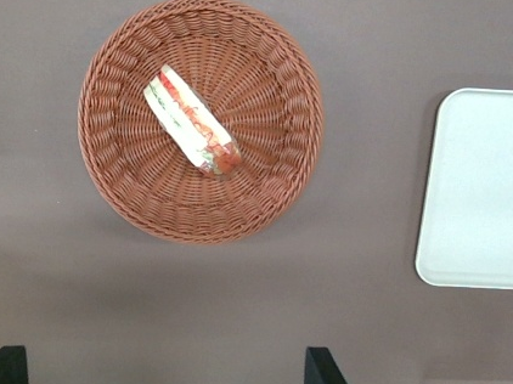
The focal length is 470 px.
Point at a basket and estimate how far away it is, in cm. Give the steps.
Location: (263, 88)
Opposite edges: (78, 120), (322, 120)
Size in the image = 322 - 78 = 244 px
Real size ≈ 29.1 cm
Distance from the camera = focal length * real size / size in the image = 470 * 29.1 / 244 = 56.1 cm
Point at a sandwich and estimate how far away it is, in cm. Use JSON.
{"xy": [191, 124], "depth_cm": 51.5}
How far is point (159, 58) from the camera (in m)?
0.59
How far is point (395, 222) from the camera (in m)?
0.64
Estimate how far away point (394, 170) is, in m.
0.62
